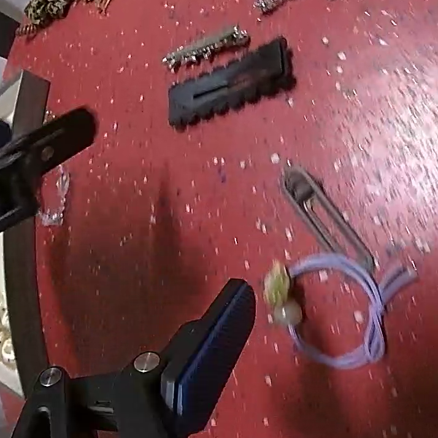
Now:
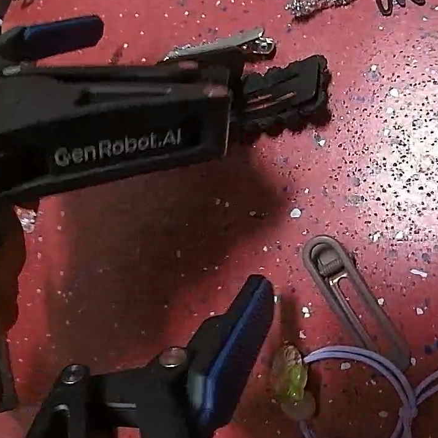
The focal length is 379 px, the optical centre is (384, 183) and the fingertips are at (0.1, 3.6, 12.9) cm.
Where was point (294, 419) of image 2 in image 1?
[284, 326]
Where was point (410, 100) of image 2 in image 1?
[354, 59]
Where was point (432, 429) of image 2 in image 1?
[400, 327]
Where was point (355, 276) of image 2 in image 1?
[323, 198]
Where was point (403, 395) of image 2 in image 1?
[371, 295]
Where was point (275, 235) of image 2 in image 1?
[261, 177]
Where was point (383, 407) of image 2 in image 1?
[356, 308]
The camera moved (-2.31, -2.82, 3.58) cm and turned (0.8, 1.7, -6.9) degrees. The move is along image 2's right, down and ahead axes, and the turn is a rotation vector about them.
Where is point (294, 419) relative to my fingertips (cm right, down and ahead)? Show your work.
Match in image 1: (284, 326)
Lens distortion: too large to triangulate
Estimated depth ≈ 12.0 cm
Right of the camera ≈ -3.4 cm
Down from the camera ≈ 8.9 cm
From the fingertips = (right, down, depth) - fingertips = (-3.4, 8.9, 12.0) - (0.1, 3.6, 12.9) = (-3.5, 5.3, -0.9) cm
Would the fingertips close on that exact spot? no
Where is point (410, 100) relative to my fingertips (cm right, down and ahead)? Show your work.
Match in image 1: (354, 59)
Lens distortion: small
Corrected for the turn = (354, 59) rotated by (-0.8, -1.7, 6.9) degrees = (358, 61)
Parallax in x = 358 - 410 = -52 px
Pixels from centre = 358 - 384 = -26 px
Depth = (focal length * move right - pixels from centre * move ahead) / parallax = (379 * (-2.31) - (-26) * 3.58) / (-52) = (-875.49 - (-93.08)) / (-52) = -782.41 / (-52) = 15.0 cm
Right of the camera = (x - centre x) * depth / focal length = (410 - 384) * 15.0 / 379 = 1.0 cm
Down from the camera = (y - centre y) * depth / focal length = (100 - 183) * 15.0 / 379 = -3.3 cm
From the fingertips = (right, down, depth) - fingertips = (1.0, -3.3, 15.0) - (0.1, 3.6, 12.9) = (0.9, -6.9, 2.1) cm
Would the fingertips close on that exact spot? no
